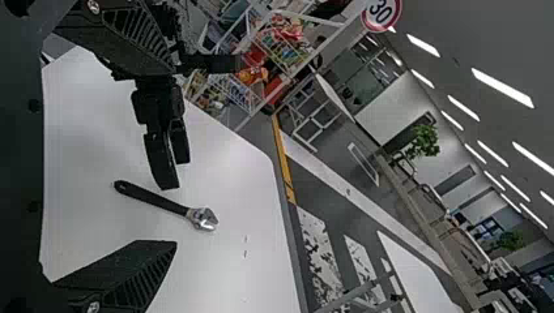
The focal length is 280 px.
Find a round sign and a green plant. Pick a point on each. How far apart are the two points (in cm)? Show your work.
Round sign: at (382, 12), depth ≈ 297.6 cm
Green plant: at (423, 148), depth ≈ 719.6 cm
Difference across the image ≈ 288.7 cm
Depth difference = 719.6 − 297.6 = 422.0 cm
Total distance = √(difference across the image² + depth difference²) = √(288.7² + 422.0²) = 511.3 cm
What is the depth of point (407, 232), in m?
4.986
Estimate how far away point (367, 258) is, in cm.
295.9
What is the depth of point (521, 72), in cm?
365.9
